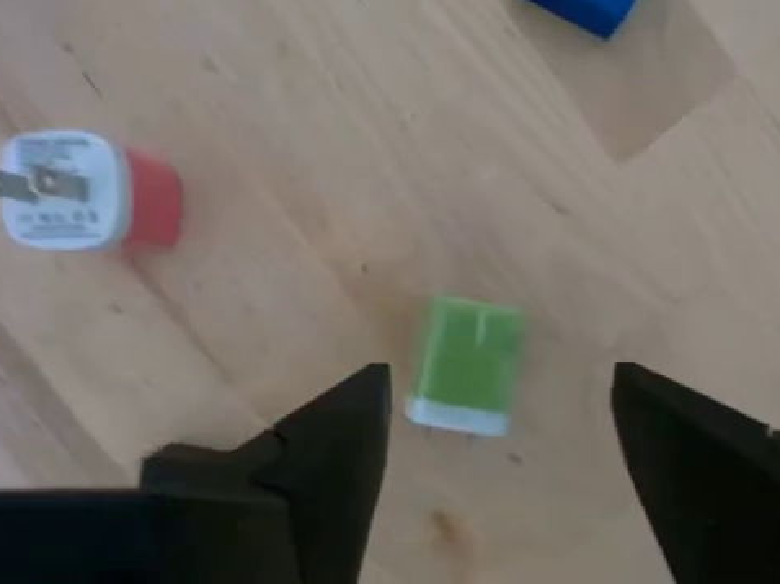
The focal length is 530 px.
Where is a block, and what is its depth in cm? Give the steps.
Pixel: (459, 402)
Endpoints: (455, 429), (478, 302)
Apparent size = √((478 - 455)² + (429 - 302)²) = 129 px
Real size ≈ 3.6 cm
Depth = focal length × real size / apparent size = 530 × 3.6 / 129 = 14.8 cm
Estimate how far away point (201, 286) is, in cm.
16.9
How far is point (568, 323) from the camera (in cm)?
17.2
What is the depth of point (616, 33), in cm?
16.6
